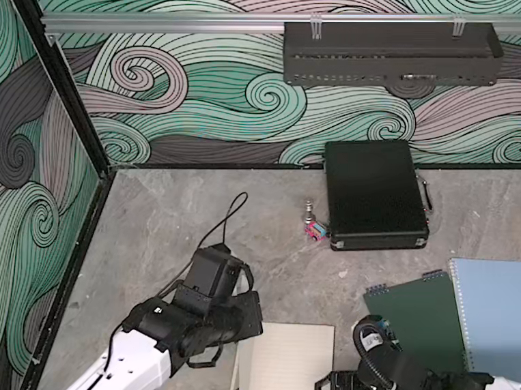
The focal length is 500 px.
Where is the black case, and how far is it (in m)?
(373, 189), 1.118 m
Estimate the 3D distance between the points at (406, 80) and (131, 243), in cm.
67.9
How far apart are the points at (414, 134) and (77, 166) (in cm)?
81.1
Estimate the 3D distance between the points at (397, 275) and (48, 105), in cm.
81.6
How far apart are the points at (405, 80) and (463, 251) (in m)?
0.397
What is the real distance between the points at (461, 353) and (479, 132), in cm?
56.1
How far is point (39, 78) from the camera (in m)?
1.007
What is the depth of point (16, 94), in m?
0.934
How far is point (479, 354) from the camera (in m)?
0.910
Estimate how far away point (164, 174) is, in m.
1.230
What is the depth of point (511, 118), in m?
1.173
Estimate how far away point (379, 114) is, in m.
1.172
